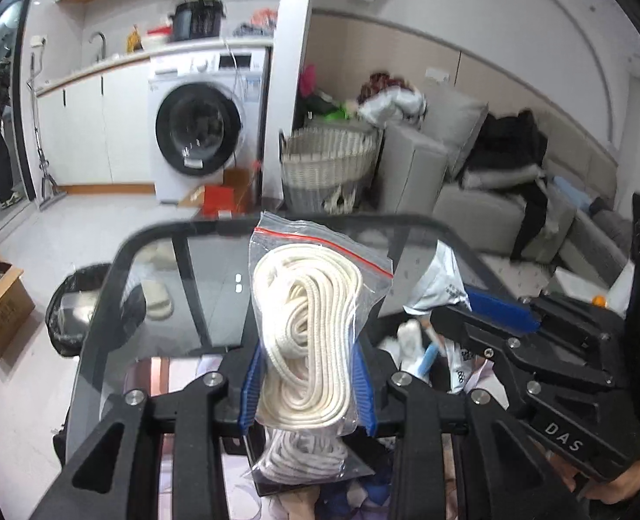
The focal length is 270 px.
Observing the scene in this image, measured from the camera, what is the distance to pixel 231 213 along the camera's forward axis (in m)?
1.06

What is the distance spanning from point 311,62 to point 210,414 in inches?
70.10

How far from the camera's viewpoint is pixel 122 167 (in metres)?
1.24

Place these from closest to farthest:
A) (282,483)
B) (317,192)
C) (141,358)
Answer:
1. (282,483)
2. (141,358)
3. (317,192)

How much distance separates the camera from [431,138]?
45.49 inches

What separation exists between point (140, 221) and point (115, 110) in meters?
0.70

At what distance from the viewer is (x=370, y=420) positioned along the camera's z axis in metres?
0.06

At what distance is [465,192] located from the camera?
44.32 inches

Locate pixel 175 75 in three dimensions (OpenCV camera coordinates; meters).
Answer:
(-0.655, -0.853, 0.882)

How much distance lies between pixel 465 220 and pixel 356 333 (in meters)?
1.33

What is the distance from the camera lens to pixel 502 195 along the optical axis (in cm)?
118.3

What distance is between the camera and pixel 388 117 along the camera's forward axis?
128.6cm

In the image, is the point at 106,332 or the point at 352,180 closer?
the point at 106,332

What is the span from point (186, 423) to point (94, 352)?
0.29m

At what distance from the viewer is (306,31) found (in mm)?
915

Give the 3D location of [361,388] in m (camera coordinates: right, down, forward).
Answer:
(0.014, 0.042, 0.080)

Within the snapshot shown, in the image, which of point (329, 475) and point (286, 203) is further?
point (286, 203)
